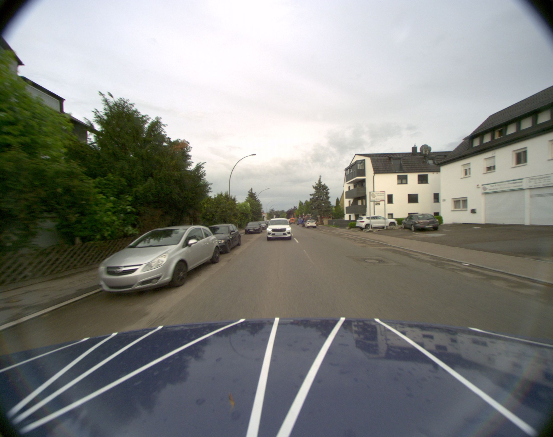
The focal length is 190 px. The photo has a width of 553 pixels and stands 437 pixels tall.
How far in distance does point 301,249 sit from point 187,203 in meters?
6.84

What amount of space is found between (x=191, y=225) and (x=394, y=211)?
1072 inches

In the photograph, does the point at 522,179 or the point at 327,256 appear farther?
the point at 522,179

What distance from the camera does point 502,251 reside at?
8.40 meters

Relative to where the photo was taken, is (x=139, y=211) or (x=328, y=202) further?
(x=328, y=202)

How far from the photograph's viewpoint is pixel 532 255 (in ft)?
24.2

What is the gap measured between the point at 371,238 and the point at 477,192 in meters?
12.2

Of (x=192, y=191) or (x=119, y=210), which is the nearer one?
(x=119, y=210)

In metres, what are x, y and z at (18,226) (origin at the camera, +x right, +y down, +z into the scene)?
(-6.21, 0.15, 4.65)

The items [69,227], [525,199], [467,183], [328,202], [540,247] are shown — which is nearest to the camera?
[69,227]

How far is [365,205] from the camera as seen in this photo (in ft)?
102

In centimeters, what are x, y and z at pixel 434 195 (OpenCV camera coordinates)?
(2294, -359, 2831)

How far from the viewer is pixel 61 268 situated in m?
5.67

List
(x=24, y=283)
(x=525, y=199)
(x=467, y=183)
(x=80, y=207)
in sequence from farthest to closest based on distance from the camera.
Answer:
(x=467, y=183) > (x=525, y=199) > (x=80, y=207) > (x=24, y=283)

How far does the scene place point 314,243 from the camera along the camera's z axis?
42.2 feet

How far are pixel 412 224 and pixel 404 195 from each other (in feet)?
46.1

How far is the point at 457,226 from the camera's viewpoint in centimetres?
1774

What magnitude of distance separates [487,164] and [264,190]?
40948 millimetres

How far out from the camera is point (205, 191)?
1143 cm

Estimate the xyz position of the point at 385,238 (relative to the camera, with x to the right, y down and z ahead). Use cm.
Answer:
(840, 135, 1509)

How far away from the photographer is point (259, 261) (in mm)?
7701

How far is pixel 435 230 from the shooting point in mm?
16103

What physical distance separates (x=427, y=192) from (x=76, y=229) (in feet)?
119
